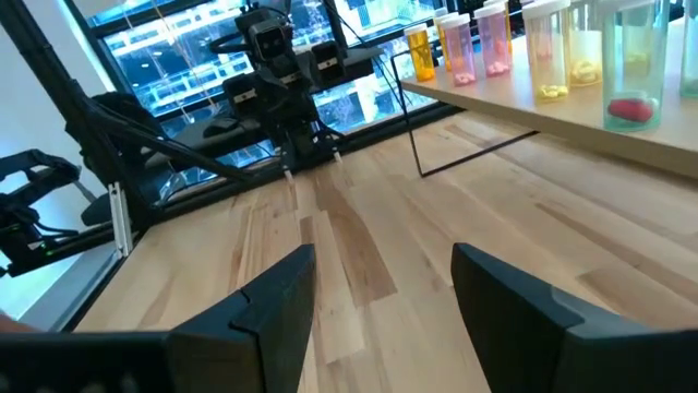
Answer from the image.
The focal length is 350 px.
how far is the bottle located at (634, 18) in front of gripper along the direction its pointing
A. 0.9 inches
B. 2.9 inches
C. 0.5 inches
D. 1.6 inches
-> B
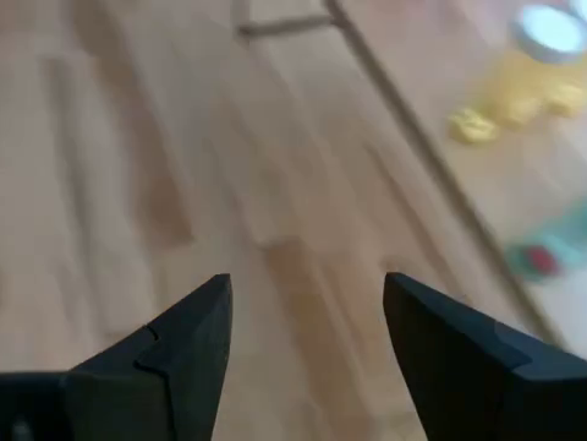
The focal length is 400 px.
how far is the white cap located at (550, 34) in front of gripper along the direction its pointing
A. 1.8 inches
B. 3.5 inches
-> B
